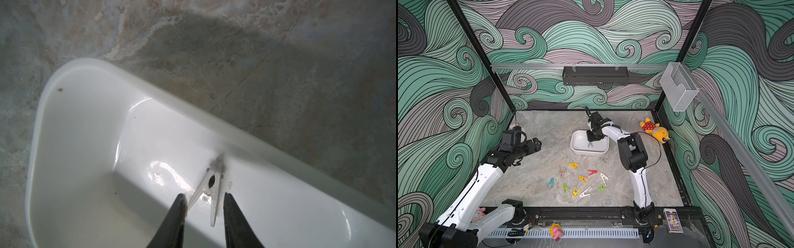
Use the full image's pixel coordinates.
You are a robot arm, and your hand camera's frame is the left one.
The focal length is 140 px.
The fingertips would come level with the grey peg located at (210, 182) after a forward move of 2.8 centimetres.
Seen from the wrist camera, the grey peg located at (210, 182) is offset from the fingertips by 0.8 centimetres to the right.
